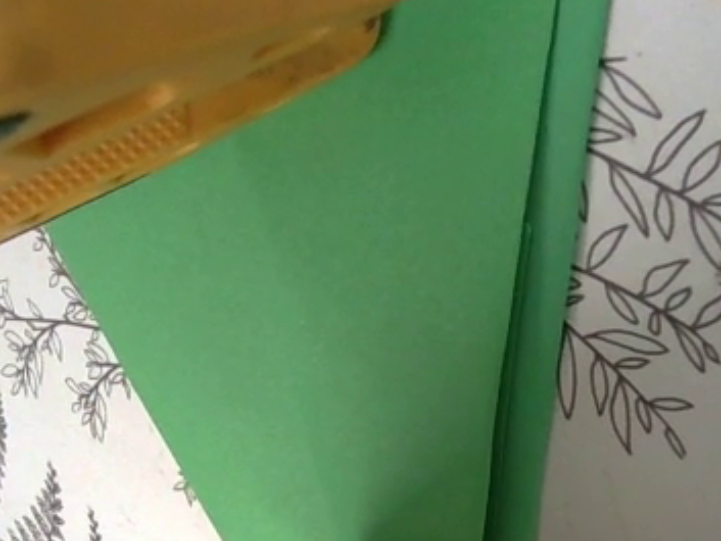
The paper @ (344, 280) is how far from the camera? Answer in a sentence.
The camera is separated from the paper @ (344, 280) by 89mm.
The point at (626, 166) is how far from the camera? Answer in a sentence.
The camera is separated from the point at (626, 166) by 71mm.
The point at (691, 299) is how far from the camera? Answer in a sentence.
The camera is separated from the point at (691, 299) by 69mm.
